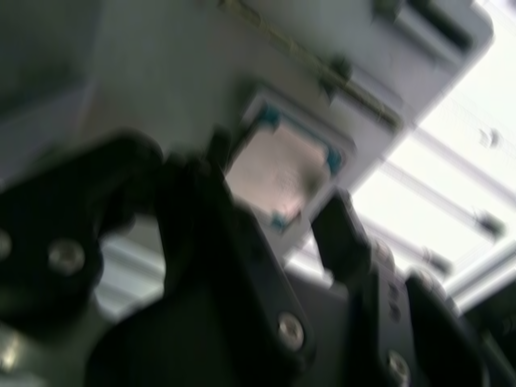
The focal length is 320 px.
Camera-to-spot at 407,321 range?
3.2 inches
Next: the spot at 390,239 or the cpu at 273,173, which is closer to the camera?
the cpu at 273,173
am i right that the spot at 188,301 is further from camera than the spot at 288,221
no
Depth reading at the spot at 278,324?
2.4 inches
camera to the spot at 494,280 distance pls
8.4 inches
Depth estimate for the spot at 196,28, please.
5.5 inches
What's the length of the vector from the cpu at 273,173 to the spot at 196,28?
2.9 inches
